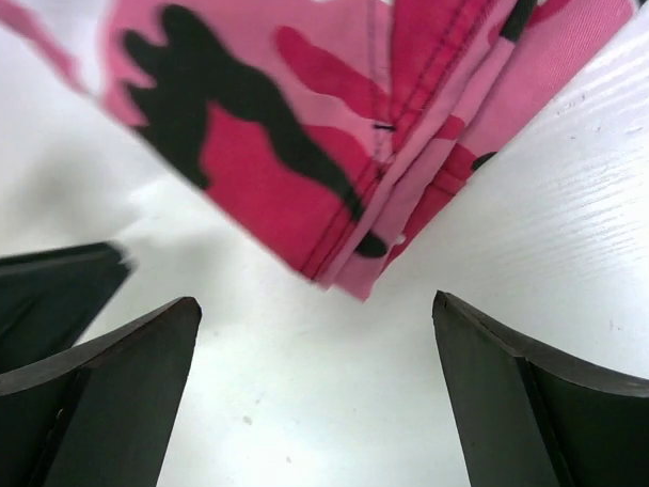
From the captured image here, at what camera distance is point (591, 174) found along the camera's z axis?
0.562ft

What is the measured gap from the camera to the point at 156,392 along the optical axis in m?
0.114

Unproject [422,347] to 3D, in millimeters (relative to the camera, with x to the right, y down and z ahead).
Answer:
(56, 59, 239)

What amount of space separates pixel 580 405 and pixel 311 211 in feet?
0.447

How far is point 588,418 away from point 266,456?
32.9 centimetres

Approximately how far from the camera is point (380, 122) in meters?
0.161

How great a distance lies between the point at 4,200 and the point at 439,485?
1.239ft

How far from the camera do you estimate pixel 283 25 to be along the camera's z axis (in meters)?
0.162

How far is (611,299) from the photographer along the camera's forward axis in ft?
0.623

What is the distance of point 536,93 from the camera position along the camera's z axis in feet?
0.524

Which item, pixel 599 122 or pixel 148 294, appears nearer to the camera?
pixel 599 122

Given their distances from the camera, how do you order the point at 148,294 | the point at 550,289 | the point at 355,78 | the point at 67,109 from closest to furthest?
the point at 355,78
the point at 550,289
the point at 67,109
the point at 148,294

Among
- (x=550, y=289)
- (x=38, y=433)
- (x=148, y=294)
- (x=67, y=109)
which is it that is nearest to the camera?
(x=38, y=433)

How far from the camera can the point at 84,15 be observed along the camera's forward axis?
217mm

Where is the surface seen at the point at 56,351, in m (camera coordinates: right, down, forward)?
(-0.113, 0.046, 0.177)

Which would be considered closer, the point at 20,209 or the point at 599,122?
the point at 599,122

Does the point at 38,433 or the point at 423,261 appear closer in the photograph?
the point at 38,433

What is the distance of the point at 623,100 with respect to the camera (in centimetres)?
15.7

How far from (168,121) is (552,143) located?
0.169 metres

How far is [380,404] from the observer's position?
26.9 cm

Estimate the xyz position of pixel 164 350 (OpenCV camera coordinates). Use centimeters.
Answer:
(-4.5, 3.1, 12.0)

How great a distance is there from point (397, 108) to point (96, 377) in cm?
12.9

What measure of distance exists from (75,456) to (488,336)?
3.55 inches
